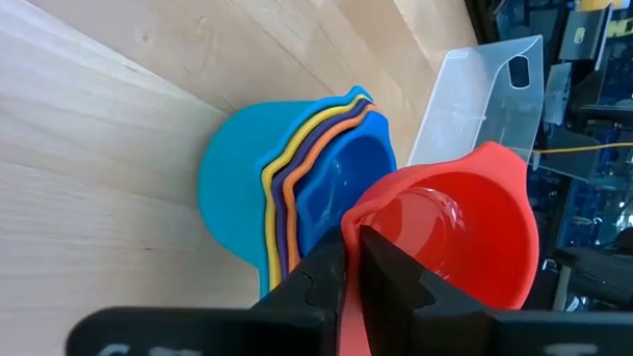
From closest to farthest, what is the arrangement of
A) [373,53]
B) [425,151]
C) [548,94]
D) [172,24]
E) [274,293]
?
1. [274,293]
2. [172,24]
3. [373,53]
4. [425,151]
5. [548,94]

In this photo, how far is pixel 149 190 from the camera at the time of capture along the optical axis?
0.14 m

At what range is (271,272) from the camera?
0.12 m

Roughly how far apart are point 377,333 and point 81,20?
13.2 centimetres

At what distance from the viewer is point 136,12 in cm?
12.3

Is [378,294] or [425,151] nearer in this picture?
[378,294]

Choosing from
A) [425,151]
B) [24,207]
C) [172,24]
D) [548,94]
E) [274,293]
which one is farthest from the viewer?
[548,94]

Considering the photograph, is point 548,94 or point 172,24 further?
point 548,94

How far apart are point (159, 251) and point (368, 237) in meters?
0.10

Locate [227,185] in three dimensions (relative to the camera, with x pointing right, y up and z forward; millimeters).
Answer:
(-36, -3, 136)

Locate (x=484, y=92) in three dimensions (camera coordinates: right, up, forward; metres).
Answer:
(0.152, 0.077, 0.303)

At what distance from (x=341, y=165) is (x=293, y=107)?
30mm

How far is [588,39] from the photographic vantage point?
1519 millimetres

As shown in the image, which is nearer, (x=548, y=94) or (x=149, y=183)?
(x=149, y=183)

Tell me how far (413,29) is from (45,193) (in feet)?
0.92

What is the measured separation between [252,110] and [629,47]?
3.74 meters

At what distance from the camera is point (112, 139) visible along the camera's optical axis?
0.12 m

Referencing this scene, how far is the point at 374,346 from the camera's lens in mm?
81

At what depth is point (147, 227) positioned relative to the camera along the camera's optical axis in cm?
14.0

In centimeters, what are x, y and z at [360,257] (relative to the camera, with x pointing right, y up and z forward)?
(1.2, -2.2, 9.2)

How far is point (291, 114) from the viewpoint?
0.13 metres

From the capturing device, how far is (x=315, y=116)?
4.94 inches

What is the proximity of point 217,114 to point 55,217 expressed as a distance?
74 mm
